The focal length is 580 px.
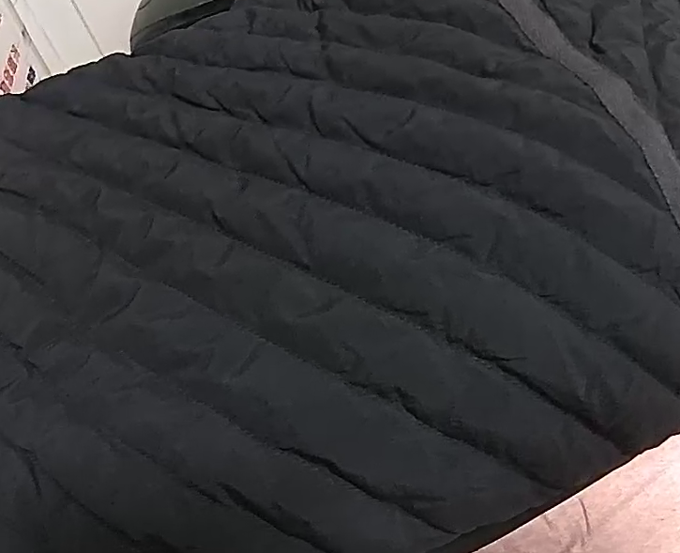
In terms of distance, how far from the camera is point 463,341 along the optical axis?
14.7cm

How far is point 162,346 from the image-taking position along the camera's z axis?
0.157 metres

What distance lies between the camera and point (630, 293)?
148mm

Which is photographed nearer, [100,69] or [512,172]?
[512,172]

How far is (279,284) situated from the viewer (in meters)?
0.157

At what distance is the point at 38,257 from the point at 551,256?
0.163m

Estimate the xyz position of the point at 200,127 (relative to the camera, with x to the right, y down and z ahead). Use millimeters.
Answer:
(-47, -53, 192)

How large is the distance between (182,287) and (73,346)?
0.129ft

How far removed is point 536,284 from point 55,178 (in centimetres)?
16.8

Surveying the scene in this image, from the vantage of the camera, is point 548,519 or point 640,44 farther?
point 548,519

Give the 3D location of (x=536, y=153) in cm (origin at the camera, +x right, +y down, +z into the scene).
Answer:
(5.6, -3.8, 16.0)

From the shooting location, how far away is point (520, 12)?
0.641 ft

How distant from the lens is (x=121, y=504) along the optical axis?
14.0 centimetres

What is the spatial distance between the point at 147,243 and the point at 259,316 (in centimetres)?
4.7

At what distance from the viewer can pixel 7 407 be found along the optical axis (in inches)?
6.23

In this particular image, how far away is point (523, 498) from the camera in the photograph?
0.150 meters

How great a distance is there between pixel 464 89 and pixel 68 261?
0.137 metres

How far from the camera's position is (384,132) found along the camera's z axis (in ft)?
0.562

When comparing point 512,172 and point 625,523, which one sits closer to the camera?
point 512,172

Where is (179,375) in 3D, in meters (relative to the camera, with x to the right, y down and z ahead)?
(-0.044, 0.026, 0.152)

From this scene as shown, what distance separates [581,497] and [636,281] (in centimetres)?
17.2
